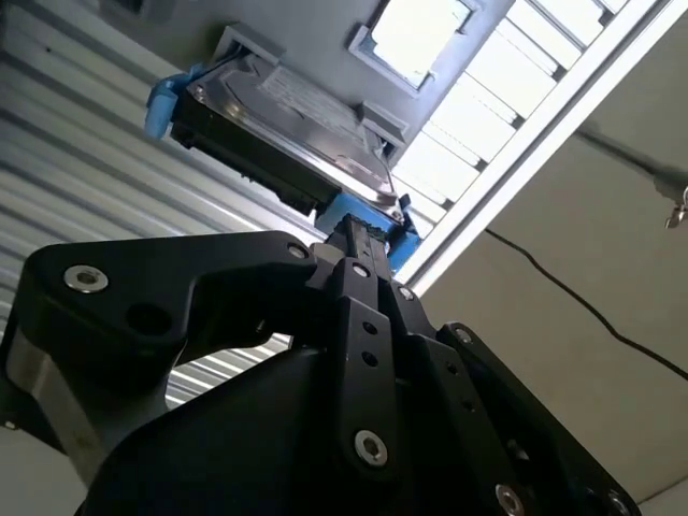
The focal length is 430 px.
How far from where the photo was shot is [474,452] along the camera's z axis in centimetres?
7.4

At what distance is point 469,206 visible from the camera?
34.8cm

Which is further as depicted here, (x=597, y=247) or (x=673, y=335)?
(x=673, y=335)

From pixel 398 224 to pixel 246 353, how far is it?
12.13 inches

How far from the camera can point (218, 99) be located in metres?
0.162

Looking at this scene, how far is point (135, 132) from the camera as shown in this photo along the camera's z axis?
31.2 cm

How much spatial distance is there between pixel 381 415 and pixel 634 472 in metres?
2.675

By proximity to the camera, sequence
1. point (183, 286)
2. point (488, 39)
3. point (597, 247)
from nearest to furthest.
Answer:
point (183, 286) < point (488, 39) < point (597, 247)

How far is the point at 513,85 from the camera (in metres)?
0.297

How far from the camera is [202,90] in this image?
0.523 feet

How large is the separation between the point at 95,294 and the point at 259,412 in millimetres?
34

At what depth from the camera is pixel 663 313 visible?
4.441ft

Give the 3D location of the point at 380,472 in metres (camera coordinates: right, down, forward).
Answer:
(0.006, 0.032, 0.063)

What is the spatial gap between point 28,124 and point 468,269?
1.211 m

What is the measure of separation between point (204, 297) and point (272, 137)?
91mm

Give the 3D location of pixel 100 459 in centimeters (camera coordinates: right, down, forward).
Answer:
(-3.6, 3.0, 6.2)

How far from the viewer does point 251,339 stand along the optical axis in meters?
0.109

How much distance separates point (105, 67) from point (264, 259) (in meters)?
0.267

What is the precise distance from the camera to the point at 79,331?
0.222 ft

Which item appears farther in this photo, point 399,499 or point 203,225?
point 203,225

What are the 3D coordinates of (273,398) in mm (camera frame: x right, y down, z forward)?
(-12, 26, 77)

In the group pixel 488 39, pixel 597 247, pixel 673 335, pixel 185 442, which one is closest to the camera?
pixel 185 442

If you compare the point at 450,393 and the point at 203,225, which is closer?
the point at 450,393
